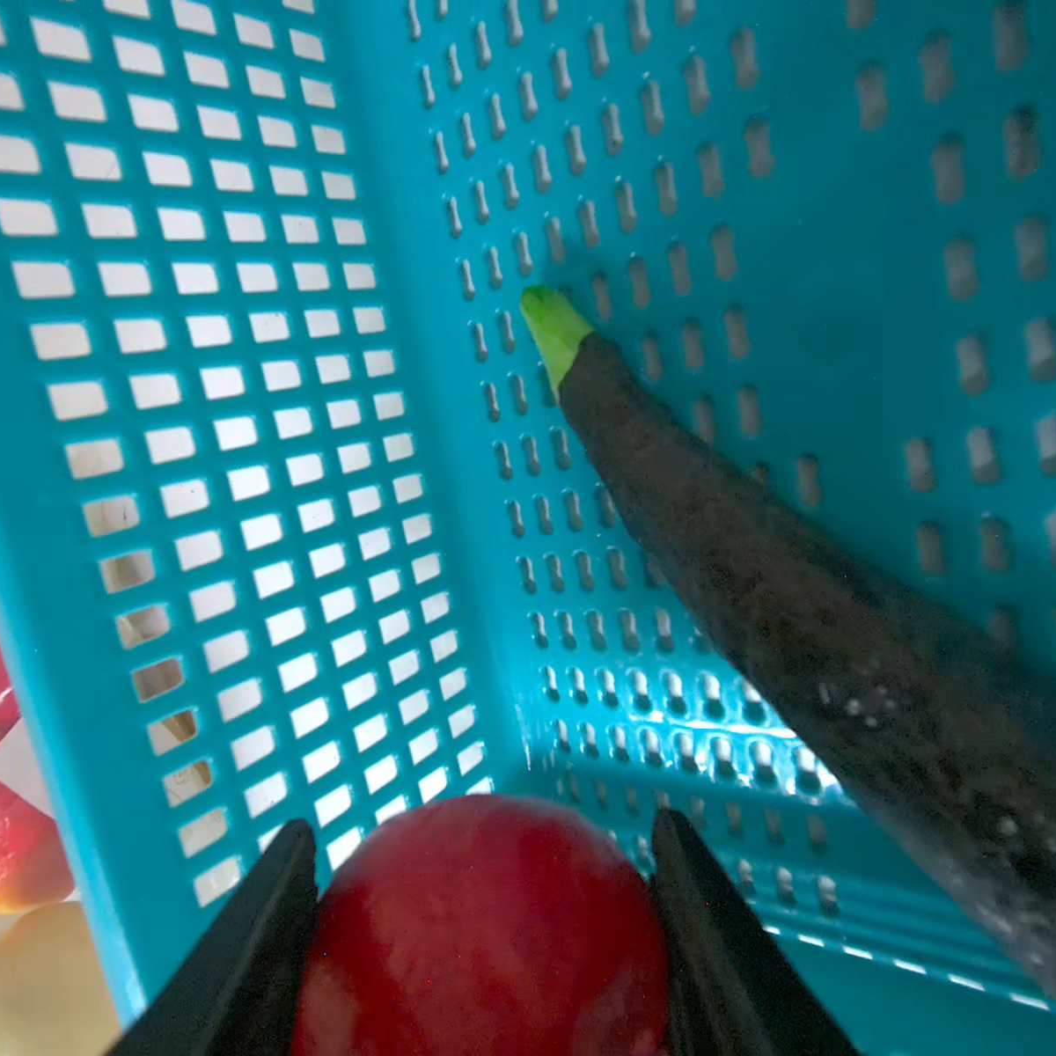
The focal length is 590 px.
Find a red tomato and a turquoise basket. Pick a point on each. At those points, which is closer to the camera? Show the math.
Red tomato: pixel (487, 936), depth ≈ 7.5 cm
Turquoise basket: pixel (927, 236), depth ≈ 10.2 cm
Depths: 7.5 < 10.2
Closer: red tomato
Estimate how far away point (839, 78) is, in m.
0.104
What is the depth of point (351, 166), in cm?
15.4
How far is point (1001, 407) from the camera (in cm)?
10.2
